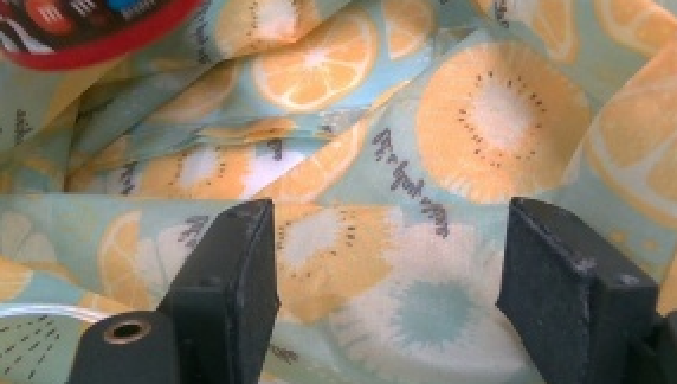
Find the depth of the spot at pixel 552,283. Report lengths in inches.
~3.1 in
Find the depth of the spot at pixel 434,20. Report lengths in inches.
~7.4 in
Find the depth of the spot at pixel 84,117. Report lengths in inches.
~8.6 in
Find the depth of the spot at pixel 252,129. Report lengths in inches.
~7.6 in
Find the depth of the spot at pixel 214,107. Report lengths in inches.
~8.2 in
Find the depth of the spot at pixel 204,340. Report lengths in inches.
~2.9 in
